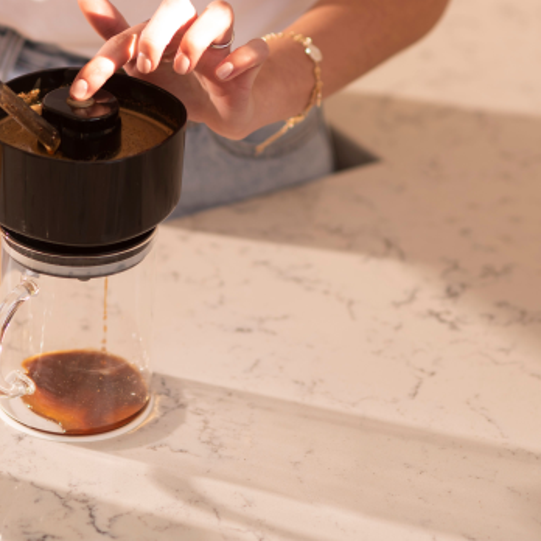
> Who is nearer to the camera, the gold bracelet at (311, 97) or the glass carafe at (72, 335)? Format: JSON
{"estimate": "glass carafe"}
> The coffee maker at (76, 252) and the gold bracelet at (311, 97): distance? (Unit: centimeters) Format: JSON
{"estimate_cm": 27.1}
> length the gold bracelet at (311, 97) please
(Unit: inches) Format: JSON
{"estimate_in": 3.2}
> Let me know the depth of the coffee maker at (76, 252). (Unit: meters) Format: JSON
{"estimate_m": 0.850}
